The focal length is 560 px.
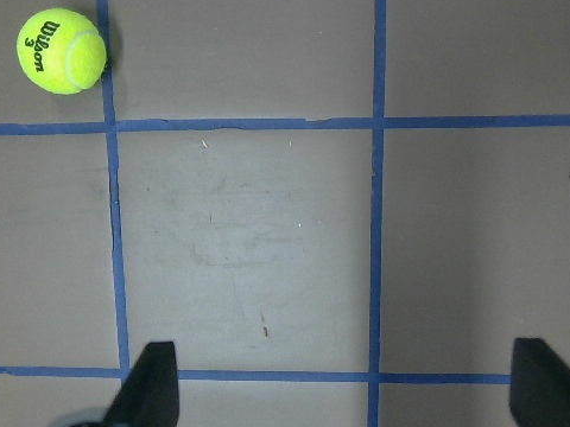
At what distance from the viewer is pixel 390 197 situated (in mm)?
489

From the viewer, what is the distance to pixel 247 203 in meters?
0.501

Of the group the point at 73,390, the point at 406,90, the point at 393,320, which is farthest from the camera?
the point at 73,390

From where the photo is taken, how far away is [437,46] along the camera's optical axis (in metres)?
0.466

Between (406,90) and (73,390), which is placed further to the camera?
(73,390)

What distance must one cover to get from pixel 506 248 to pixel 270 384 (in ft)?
0.825

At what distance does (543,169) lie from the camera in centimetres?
47.4

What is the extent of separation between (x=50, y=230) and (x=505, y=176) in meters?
0.413

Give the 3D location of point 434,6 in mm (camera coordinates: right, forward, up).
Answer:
(125, 461, 173)

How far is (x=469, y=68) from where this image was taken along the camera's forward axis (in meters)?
0.466

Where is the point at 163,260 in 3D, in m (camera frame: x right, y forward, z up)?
(-0.112, 0.516, -0.043)

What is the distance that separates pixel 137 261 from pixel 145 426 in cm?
41.5

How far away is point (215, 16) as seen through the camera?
47.8 centimetres

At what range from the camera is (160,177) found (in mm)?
504

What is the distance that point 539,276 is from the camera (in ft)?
1.603

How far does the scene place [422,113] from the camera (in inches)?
18.72

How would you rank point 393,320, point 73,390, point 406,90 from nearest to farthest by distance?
point 406,90 < point 393,320 < point 73,390

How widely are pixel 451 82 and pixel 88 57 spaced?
0.300 metres

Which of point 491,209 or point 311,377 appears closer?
point 491,209

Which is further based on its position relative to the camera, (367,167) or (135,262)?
(135,262)

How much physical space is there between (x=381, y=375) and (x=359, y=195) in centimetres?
17.1

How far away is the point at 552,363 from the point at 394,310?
1.267 feet

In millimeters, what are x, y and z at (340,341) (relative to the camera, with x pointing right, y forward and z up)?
(51, 514, -119)
